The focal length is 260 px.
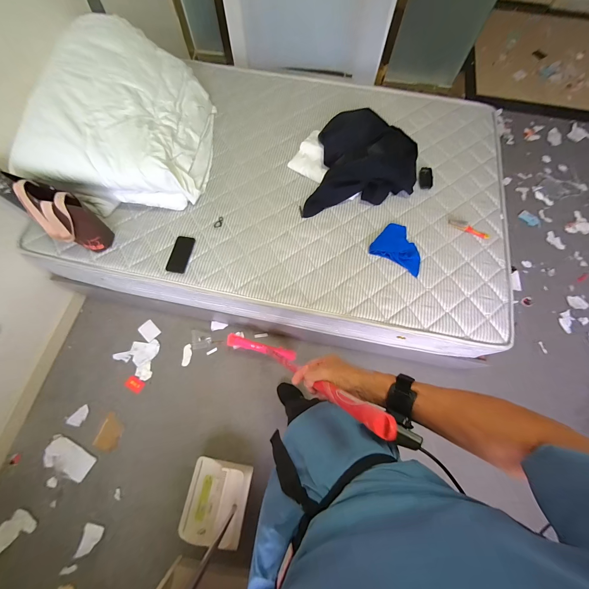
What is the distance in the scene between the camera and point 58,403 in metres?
1.21

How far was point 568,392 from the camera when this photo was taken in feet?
4.13

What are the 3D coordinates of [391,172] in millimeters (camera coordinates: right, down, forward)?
(422, -529, 1136)

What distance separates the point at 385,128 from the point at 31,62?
146.8 cm

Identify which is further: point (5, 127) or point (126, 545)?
point (126, 545)

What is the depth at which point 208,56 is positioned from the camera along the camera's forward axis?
1.90 metres

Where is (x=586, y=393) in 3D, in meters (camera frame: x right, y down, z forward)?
(1.393, 0.470, 1.251)

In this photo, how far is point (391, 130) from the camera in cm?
117.5

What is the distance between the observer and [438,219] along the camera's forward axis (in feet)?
3.70

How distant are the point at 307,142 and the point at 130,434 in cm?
159.4

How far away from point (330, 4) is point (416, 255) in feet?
5.42

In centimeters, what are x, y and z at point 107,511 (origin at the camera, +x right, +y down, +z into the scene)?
(-80.1, 93.1, 112.7)

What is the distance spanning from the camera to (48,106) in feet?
3.01

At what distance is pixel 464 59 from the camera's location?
5.906 ft

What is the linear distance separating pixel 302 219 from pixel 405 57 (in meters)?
1.65

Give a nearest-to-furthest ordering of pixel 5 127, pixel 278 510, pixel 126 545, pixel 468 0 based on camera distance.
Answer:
1. pixel 278 510
2. pixel 5 127
3. pixel 126 545
4. pixel 468 0

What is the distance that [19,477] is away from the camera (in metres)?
1.16

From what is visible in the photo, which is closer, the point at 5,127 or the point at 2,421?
the point at 5,127

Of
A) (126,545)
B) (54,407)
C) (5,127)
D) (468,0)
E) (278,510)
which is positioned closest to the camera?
(278,510)

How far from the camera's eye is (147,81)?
3.576 feet

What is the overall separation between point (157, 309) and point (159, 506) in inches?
35.33

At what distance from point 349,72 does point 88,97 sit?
1.67m

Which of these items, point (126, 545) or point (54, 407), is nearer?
point (126, 545)
